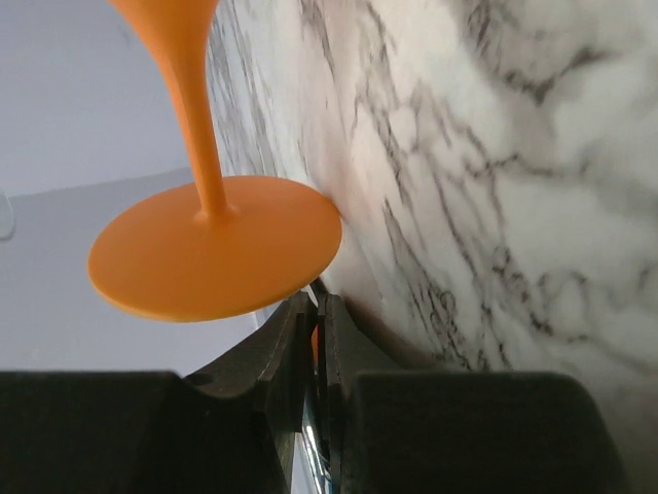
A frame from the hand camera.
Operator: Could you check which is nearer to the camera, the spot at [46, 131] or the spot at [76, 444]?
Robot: spot at [76, 444]
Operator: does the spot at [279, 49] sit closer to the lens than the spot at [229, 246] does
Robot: No.
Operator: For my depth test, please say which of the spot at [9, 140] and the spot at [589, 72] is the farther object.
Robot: spot at [9, 140]
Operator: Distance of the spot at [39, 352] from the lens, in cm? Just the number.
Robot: 52.0
